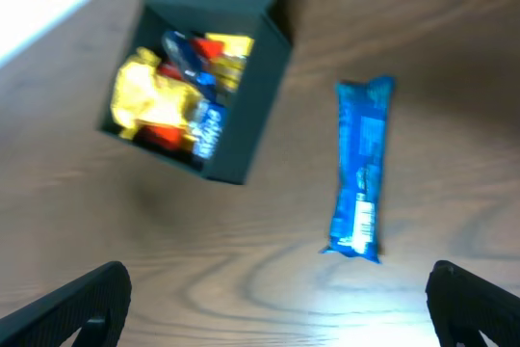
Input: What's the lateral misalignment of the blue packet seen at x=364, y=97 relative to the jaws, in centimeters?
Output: Probably 8.5cm to the right.
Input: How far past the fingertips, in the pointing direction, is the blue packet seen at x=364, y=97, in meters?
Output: 0.231m ahead.
